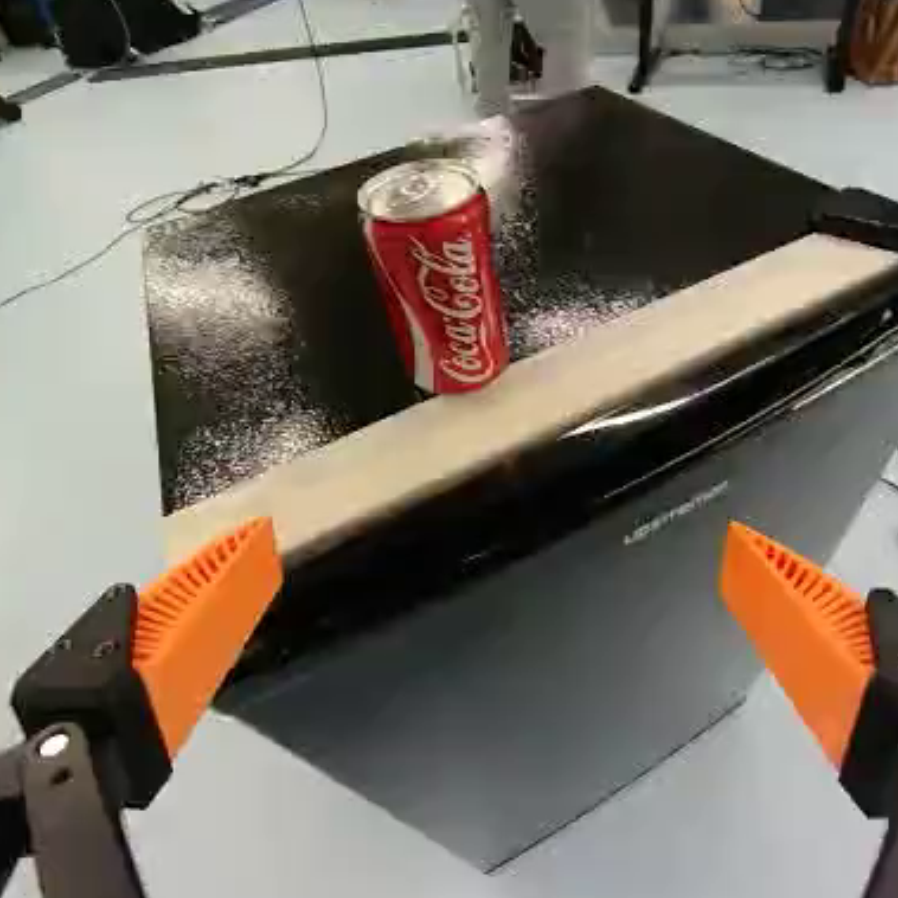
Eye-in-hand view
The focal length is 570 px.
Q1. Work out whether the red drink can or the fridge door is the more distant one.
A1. fridge door

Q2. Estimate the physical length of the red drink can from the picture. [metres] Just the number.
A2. 0.113

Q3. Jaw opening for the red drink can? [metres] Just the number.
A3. 0.053

